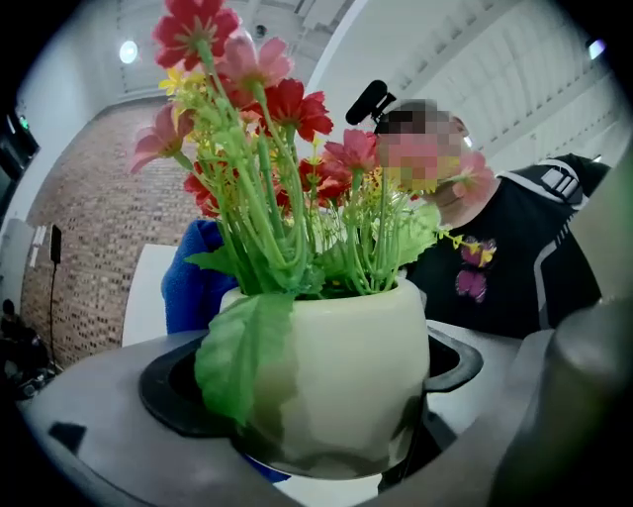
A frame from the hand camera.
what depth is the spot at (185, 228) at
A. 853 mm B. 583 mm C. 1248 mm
C
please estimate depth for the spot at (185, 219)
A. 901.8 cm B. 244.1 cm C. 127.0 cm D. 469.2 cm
C
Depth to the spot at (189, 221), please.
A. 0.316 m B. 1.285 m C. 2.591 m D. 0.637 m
B
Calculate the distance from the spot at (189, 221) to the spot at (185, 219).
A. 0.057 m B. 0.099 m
A
